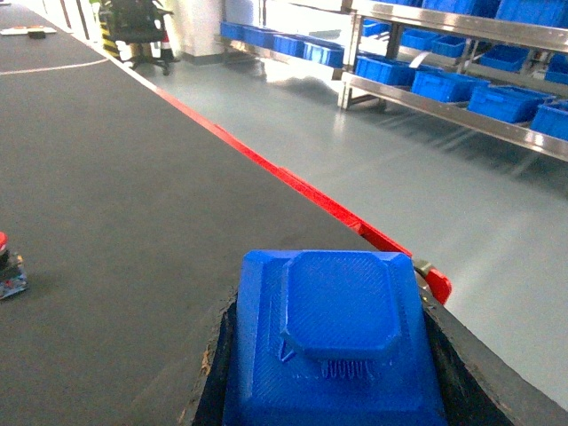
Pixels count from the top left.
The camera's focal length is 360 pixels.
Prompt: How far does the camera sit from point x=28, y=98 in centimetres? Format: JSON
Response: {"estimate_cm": 97.9}

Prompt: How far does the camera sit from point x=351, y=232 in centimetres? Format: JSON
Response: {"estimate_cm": 57.7}

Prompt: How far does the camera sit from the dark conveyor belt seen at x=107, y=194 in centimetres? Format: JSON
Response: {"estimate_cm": 62.4}

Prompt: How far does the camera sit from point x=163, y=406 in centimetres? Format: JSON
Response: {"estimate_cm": 6.1}

